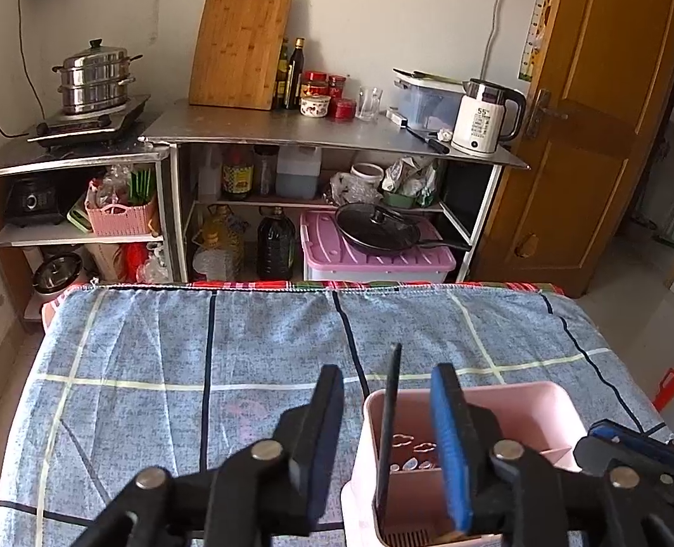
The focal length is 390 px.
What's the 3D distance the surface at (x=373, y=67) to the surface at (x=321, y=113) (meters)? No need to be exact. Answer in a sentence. The distance is about 0.3m.
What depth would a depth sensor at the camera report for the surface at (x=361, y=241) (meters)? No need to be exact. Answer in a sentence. That's 1.2m.
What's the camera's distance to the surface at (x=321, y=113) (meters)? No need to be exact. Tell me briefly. 1.2m from the camera.
